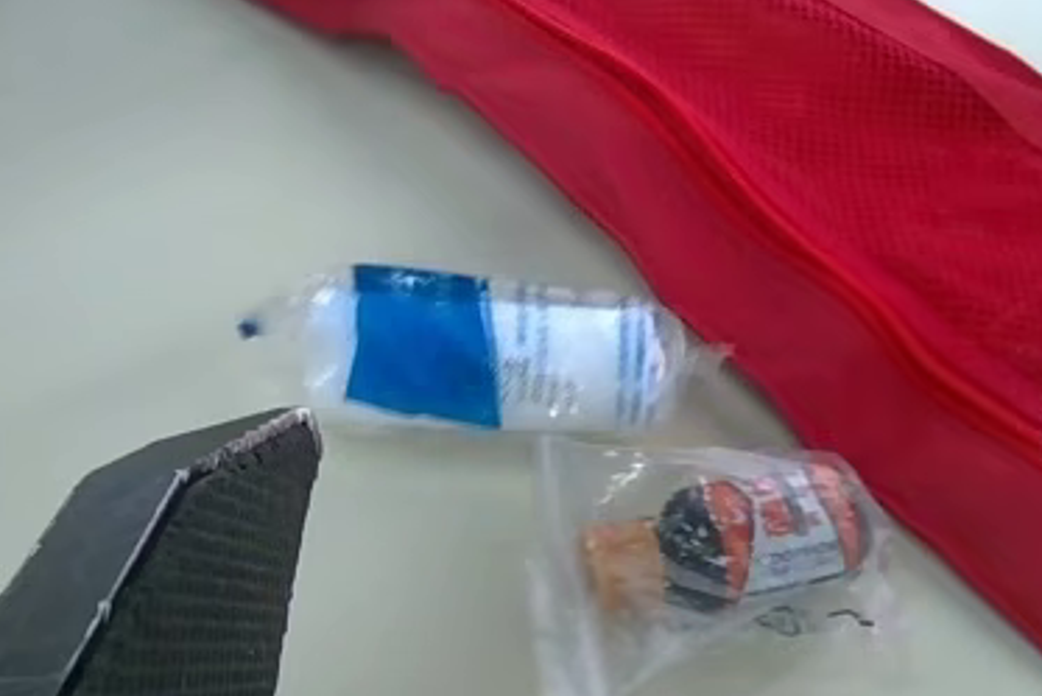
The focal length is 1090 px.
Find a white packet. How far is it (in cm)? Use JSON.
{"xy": [671, 552], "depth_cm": 23.0}
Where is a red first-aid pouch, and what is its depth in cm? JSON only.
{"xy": [920, 244], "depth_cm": 29.8}
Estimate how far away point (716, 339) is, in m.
0.28
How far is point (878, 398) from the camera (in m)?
0.27
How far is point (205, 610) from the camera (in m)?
0.07
